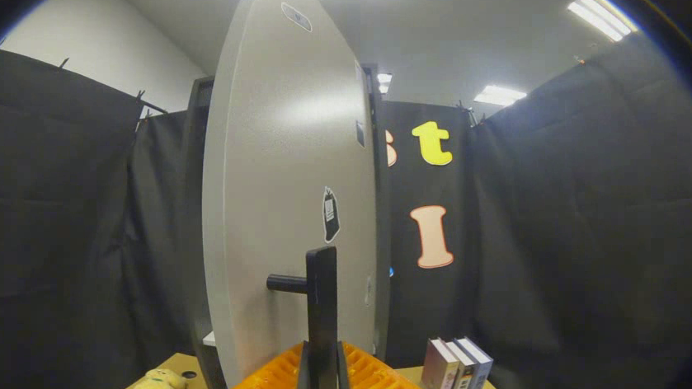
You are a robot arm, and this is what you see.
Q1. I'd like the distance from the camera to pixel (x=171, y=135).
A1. 119.8 centimetres

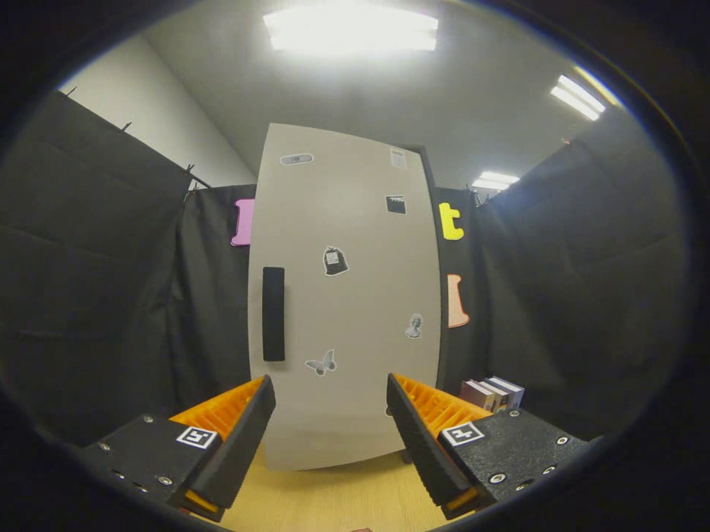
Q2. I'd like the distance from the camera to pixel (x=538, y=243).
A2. 91.8 centimetres

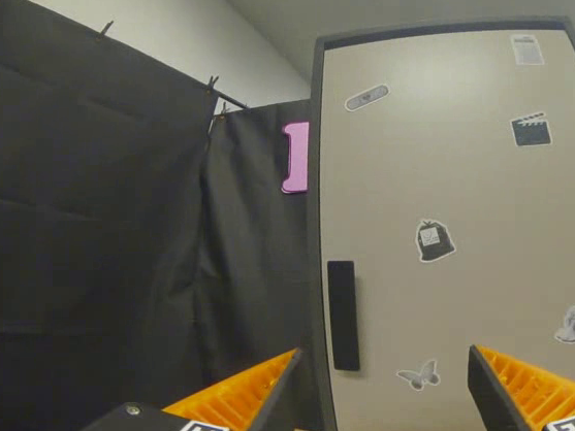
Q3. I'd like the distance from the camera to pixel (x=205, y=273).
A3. 131.0 centimetres

